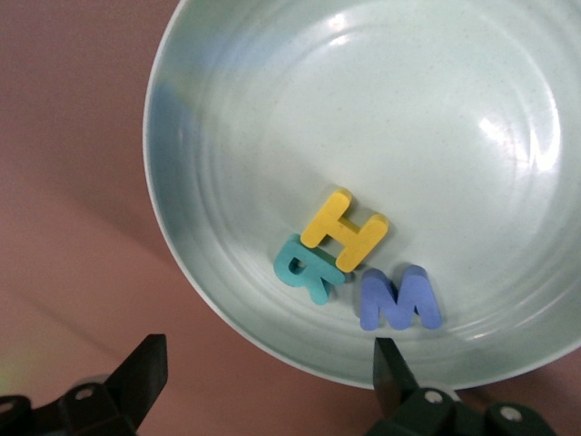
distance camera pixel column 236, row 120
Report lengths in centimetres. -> 15.8 cm.
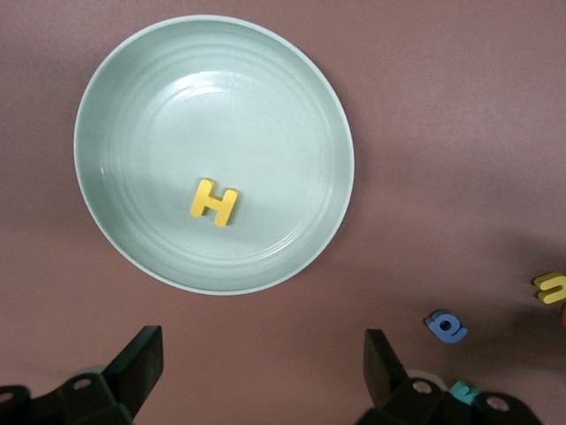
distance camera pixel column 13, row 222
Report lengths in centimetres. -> 28.7 cm.
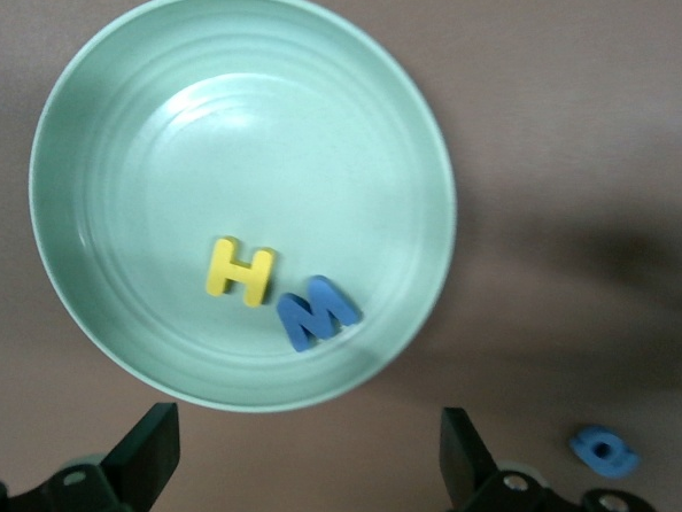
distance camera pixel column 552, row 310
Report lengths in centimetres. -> 23.9 cm.
